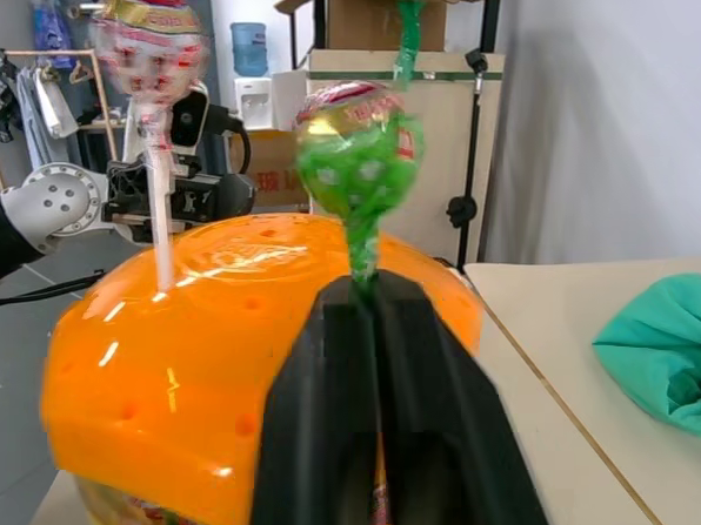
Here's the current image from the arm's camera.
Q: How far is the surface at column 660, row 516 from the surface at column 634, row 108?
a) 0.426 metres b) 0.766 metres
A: b) 0.766 metres
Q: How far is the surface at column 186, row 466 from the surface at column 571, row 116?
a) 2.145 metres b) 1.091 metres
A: b) 1.091 metres
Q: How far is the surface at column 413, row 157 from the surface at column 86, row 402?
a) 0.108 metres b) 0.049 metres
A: a) 0.108 metres
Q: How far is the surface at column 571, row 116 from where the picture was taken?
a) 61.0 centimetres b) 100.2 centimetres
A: b) 100.2 centimetres
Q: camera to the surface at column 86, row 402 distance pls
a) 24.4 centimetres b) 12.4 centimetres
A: b) 12.4 centimetres
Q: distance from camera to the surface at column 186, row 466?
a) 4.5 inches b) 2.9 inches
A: a) 4.5 inches
